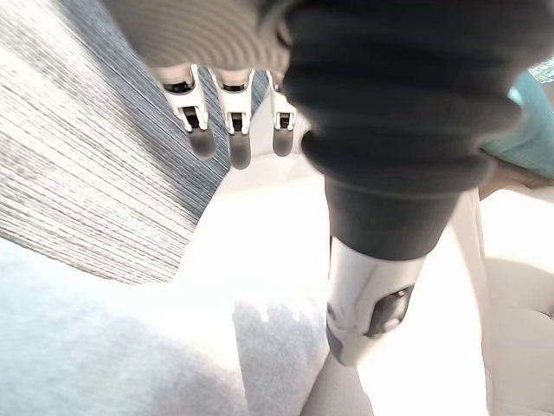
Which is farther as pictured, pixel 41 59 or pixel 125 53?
pixel 125 53

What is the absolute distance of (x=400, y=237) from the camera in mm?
61

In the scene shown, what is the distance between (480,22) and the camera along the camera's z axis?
4.3 cm

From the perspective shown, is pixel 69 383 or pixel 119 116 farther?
pixel 119 116

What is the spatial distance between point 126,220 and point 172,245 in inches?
3.05

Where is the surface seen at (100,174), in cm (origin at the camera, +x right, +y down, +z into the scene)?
(-24.2, -5.4, 34.8)

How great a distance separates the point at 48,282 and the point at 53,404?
68 mm

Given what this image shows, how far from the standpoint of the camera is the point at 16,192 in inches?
11.02

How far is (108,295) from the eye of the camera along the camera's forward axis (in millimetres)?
136

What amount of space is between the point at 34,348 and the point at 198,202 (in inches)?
14.90

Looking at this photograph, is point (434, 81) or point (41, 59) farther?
point (41, 59)

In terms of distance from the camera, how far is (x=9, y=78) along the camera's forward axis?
28.6 cm

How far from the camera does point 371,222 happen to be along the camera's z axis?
6.2 cm

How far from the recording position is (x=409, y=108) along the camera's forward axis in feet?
0.17

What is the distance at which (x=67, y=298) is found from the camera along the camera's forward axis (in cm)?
12.5

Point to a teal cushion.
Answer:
(531, 130)

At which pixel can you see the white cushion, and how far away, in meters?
(104,346), 0.110 meters

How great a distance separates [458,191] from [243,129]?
141mm

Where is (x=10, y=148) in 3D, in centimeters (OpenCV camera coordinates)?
(-29.5, -7.2, 28.0)
